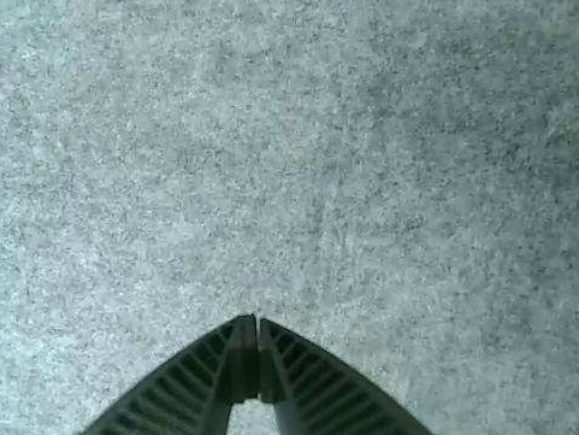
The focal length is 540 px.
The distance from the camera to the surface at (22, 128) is 26.1 centimeters.
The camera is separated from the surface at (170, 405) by 9.7 centimeters.
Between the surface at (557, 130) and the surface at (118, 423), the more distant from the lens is the surface at (557, 130).
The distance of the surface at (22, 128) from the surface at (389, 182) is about 17.5 centimeters.
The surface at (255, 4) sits 24.5 centimeters from the camera.
